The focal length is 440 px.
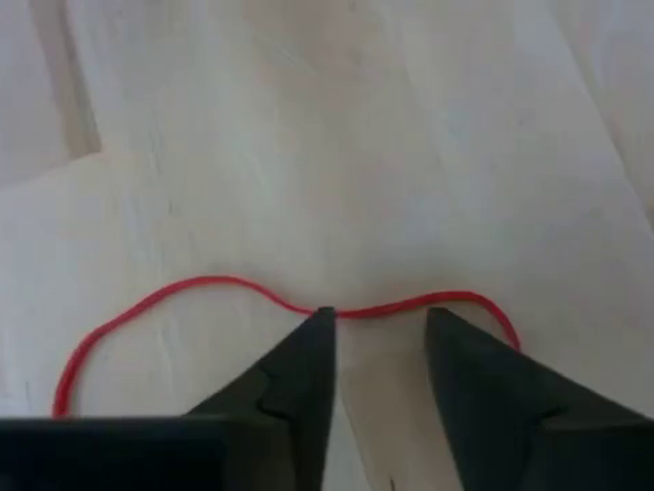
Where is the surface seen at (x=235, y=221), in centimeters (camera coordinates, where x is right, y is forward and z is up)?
(-2.5, 12.1, 0.6)

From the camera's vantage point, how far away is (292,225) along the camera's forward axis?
0.119 meters

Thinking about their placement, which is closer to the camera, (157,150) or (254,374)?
(254,374)

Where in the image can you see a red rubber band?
(188,285)

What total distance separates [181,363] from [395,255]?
0.063 metres

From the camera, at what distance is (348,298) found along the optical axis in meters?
0.114

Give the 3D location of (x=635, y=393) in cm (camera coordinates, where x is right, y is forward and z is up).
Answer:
(7.4, 10.1, -3.5)

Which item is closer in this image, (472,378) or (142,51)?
(472,378)

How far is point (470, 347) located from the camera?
0.265 ft

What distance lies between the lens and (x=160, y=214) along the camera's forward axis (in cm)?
12.5

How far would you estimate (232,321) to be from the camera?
4.62 inches

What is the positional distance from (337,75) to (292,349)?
7.9 cm

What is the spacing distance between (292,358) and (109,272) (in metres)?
0.073

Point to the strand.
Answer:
[372, 313]

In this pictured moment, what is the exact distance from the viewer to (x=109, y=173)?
0.129 metres

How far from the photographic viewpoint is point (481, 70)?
11.8cm

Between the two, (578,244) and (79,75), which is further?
(79,75)

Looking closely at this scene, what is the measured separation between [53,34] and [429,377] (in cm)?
14.9

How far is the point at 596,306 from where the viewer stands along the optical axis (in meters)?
0.105
